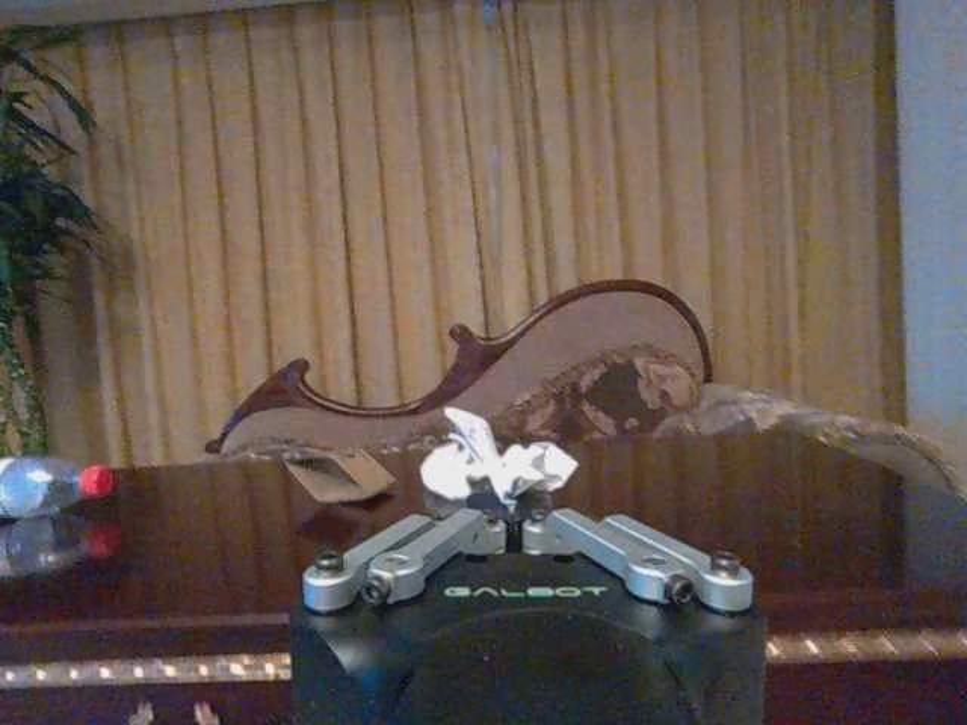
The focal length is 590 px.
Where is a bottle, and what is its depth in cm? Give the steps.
Location: (38, 487)
Opposite edges: (57, 459), (57, 509)
Apparent size = 509 − 459 = 50 px
Physical size ≈ 5.1 cm
Distance = focal length × physical size / apparent size = 590 × 5.1 / 50 = 60.2 cm
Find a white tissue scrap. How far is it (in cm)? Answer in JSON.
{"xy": [447, 464], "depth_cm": 61.4}
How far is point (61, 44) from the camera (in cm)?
195.4
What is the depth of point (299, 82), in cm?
242.4
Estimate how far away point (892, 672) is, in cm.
34.1
